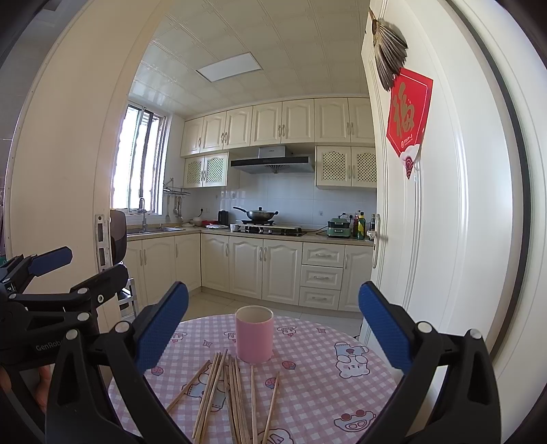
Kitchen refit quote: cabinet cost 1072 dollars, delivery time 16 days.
- quick q: point (x=169, y=271) under 2.5 m from the cam?
= yes
- Could you estimate how far the pink cup located at (x=254, y=334) is from the camera (meters)?
= 0.37
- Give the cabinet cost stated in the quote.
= 1072 dollars
- Please report the distance between the lens and point (x=237, y=198). Answer in meters.
= 2.79
- depth from camera for point (x=322, y=152)
Answer in meters.
= 2.12
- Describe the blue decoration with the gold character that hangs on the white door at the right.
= The hanging decoration on the white door is red, not blue.
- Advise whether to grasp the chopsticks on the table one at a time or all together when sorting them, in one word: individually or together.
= Individually
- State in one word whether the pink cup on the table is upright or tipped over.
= Upright
